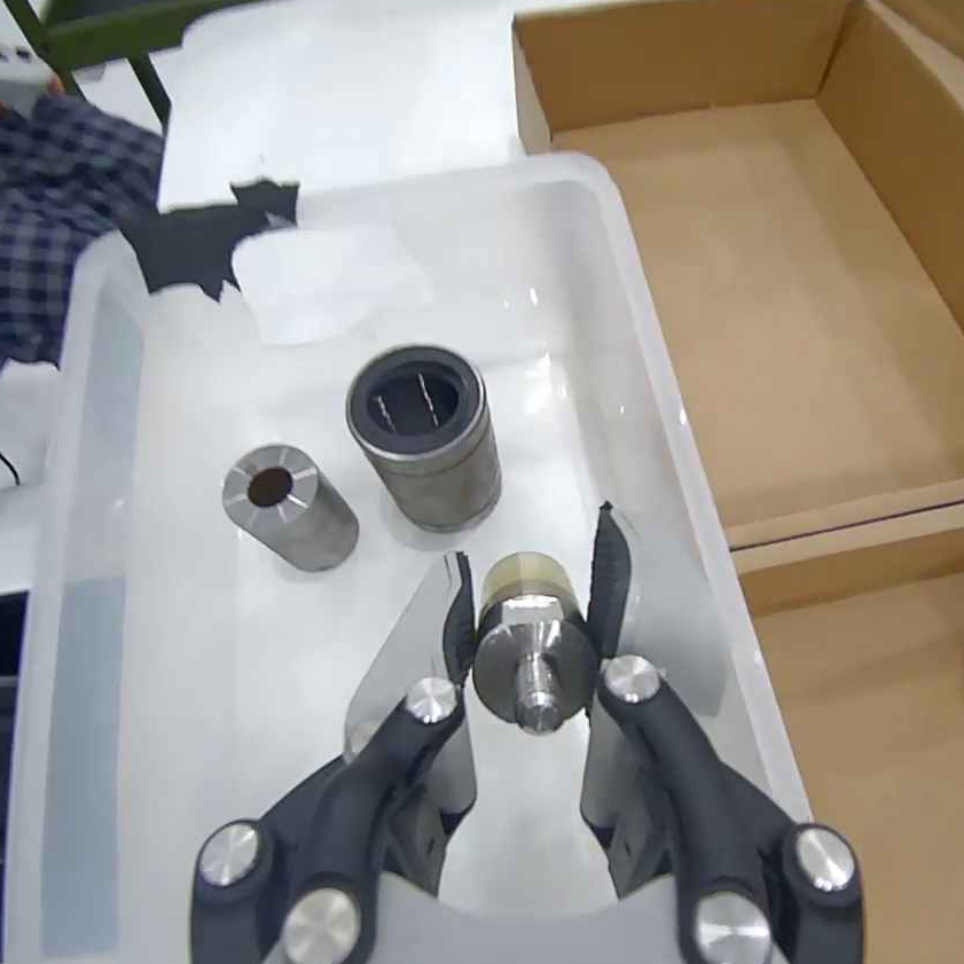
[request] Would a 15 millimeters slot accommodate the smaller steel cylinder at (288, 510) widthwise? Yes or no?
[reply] No
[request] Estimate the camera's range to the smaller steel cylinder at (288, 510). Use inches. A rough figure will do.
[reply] 8 inches, roughly.
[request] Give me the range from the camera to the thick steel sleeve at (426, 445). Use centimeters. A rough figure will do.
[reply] Approximately 19 centimeters.
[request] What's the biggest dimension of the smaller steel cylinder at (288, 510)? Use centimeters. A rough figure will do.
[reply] My estimate is 6 centimeters.
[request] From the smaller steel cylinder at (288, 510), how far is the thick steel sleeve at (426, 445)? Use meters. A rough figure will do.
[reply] roughly 0.06 meters
